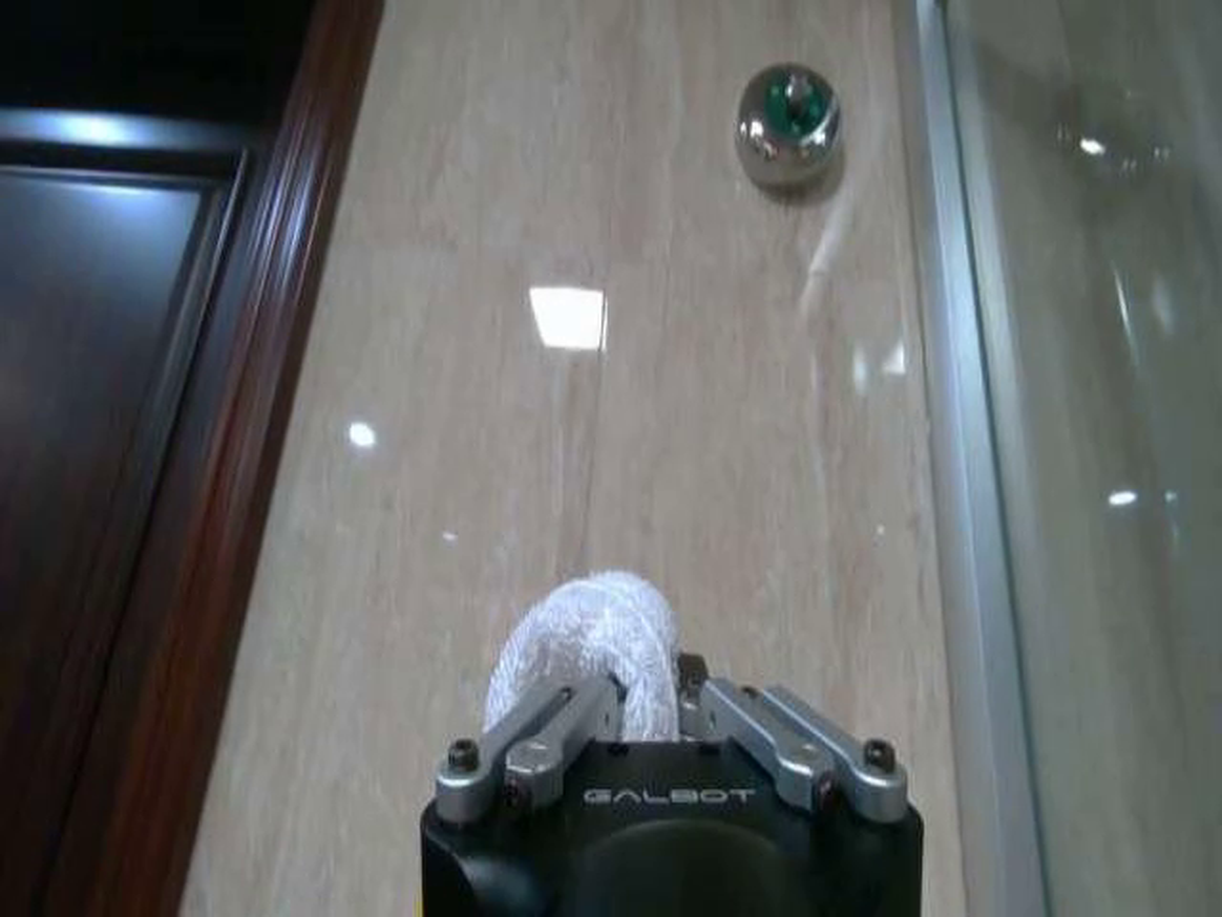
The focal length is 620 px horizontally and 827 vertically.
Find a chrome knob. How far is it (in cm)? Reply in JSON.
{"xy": [789, 125], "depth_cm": 50.8}
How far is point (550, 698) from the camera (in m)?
0.154
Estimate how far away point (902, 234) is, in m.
0.509
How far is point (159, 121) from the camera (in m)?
0.675
